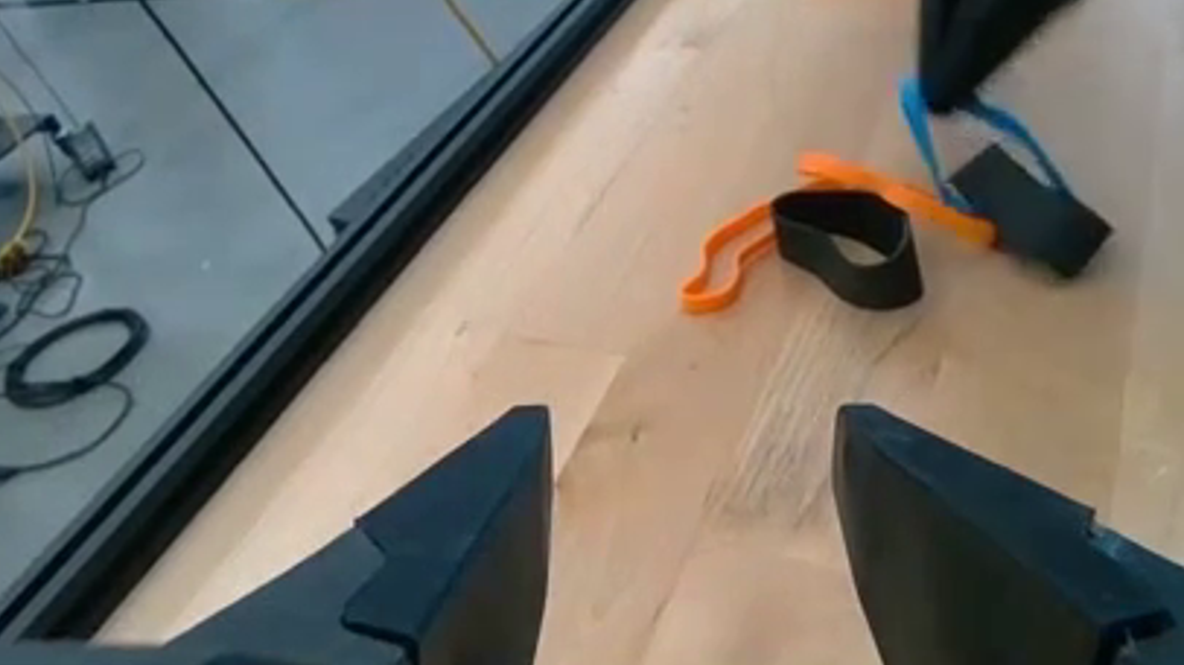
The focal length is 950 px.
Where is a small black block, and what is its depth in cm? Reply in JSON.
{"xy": [1051, 231], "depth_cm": 26.9}
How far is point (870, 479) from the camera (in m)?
0.097
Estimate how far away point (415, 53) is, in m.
2.730
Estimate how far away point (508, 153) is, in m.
0.422
